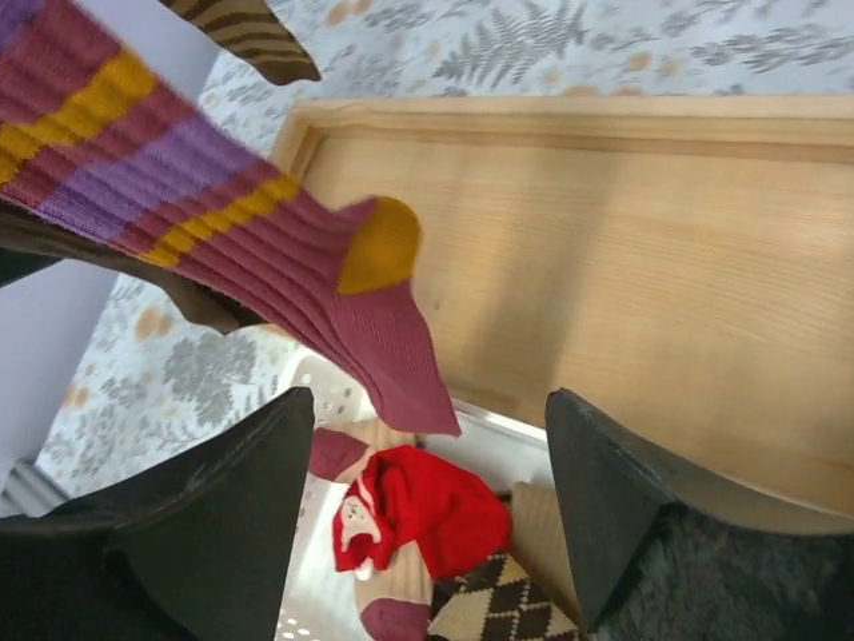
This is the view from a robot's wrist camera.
If the purple-orange sock at <262, 254> were nudged slightly leftward in the image, would it get farther sideways from the red sock at <415, 514>?
1: no
2: yes
Answer:
2
In a mirror-image copy of this photo, is the red sock at <415, 514> to the left or right of the purple-orange sock at <262, 254>?
1: left
2: right
Answer:
1
A horizontal line sweeps down the photo from the top edge. Which of the red sock at <415, 514> or the purple-orange sock at <262, 254> does it touch first?
1: the red sock
2: the purple-orange sock
Answer:
2
